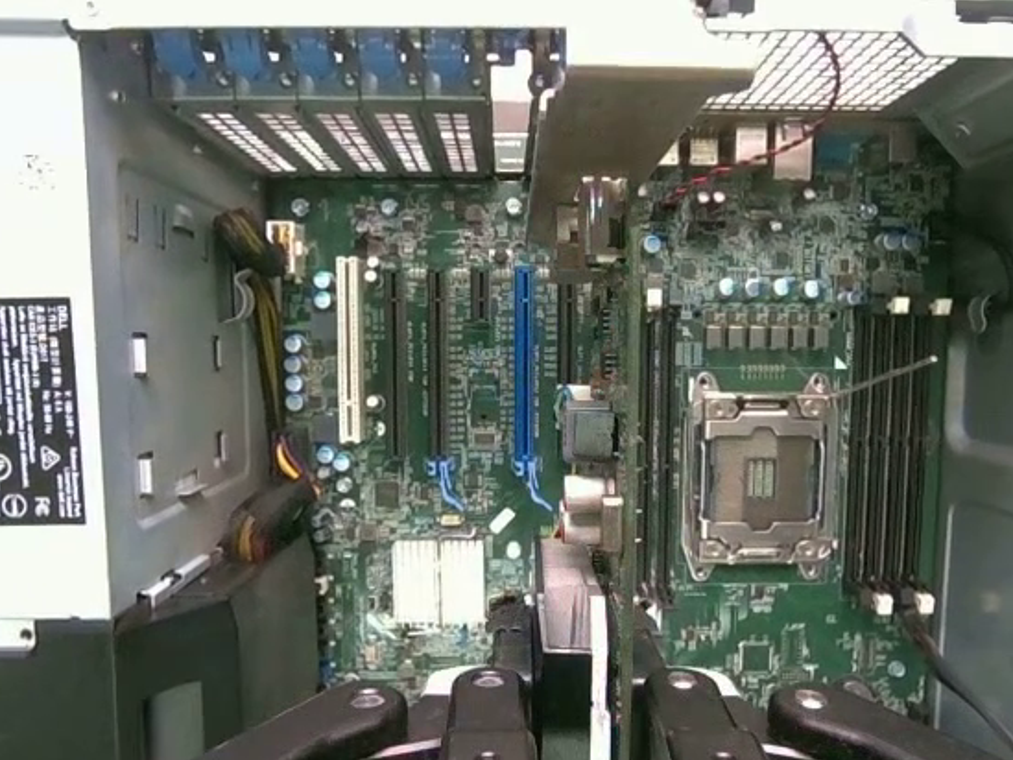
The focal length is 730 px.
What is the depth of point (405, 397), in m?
0.347
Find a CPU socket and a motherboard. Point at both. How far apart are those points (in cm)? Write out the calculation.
CPU socket: pixel (761, 451), depth ≈ 35.5 cm
Motherboard: pixel (753, 364), depth ≈ 35.3 cm
Difference in the image plane ≈ 4.2 cm
Depth difference = 35.5 − 35.3 = 0.2 cm
Distance = √(difference in the image plane² + depth difference²) = √(4.2² + 0.2²) = 4.2 cm
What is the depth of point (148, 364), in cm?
23.5
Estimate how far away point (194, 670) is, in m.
0.233
